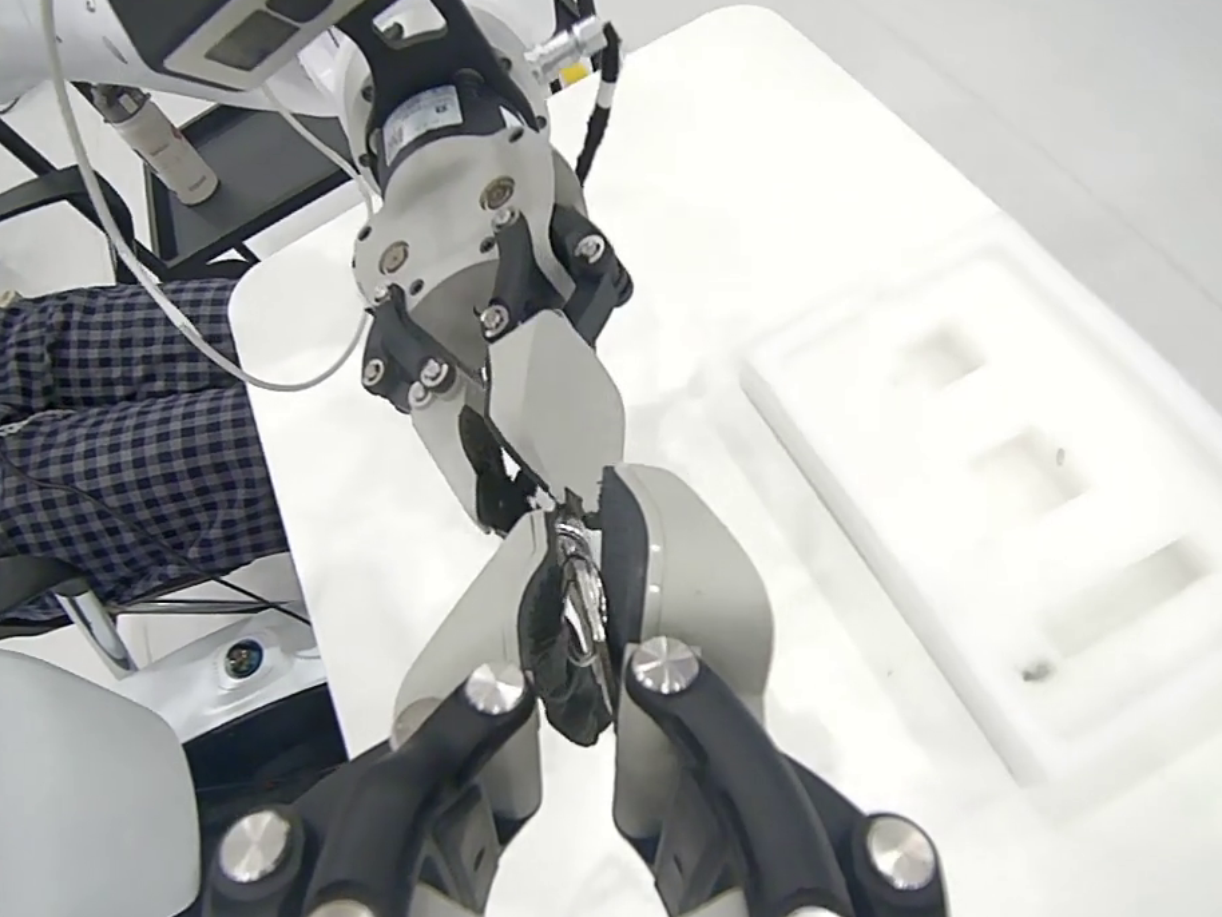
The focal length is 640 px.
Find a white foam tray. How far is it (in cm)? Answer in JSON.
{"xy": [1083, 546], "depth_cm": 35.1}
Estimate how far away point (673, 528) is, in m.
0.101
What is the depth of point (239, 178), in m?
1.063
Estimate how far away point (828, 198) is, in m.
0.500
